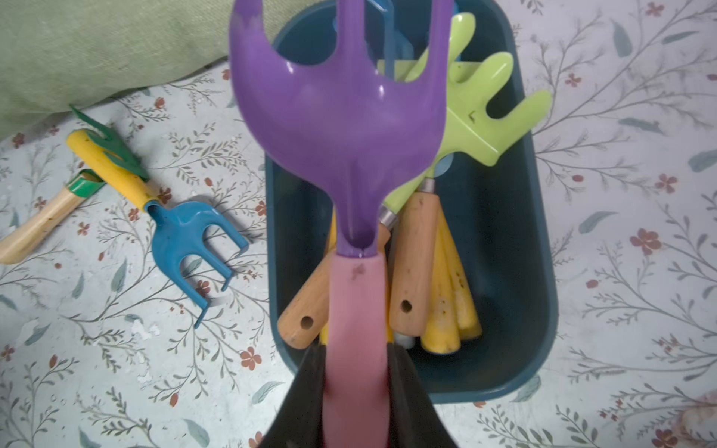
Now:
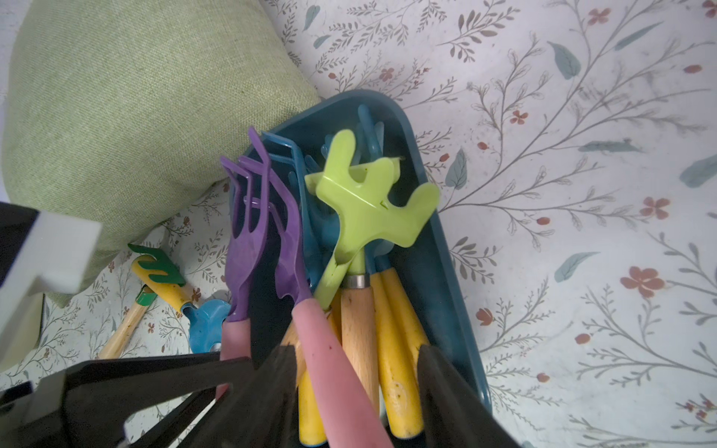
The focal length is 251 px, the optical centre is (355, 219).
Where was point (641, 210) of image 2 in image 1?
[655, 183]
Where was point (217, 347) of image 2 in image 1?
[190, 261]
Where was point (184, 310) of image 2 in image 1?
[149, 208]
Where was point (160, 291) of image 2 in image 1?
[115, 178]
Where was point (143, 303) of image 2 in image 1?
[78, 193]
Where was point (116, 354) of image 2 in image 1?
[20, 254]
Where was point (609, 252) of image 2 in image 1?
[626, 214]
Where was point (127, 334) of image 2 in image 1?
[44, 230]
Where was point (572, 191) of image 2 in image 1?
[605, 157]
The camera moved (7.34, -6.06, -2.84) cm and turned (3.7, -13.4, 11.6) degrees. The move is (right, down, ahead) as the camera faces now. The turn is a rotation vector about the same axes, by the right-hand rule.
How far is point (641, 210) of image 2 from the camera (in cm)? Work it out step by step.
Same point in image 1: (655, 183)
Lens distortion: small
With the camera's turn undone = (655, 183) rotated by (-3.7, 13.4, -11.6) degrees = (827, 97)
Shift in x = 827 - 641 = 186 px
Pixels from centre = 827 - 355 = 472 px
Depth = (focal length * move right - pixels from centre * move ahead) / shift = (251 * 7.34 - 472 * (-2.84)) / 186 = (1842.34 - (-1340.48)) / 186 = 3182.82 / 186 = 17.1 cm
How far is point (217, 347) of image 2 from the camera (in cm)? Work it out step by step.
Same point in image 1: (190, 261)
Lens distortion: small, but non-square pixels can throw off triangulation
Depth ~ 28.9 cm
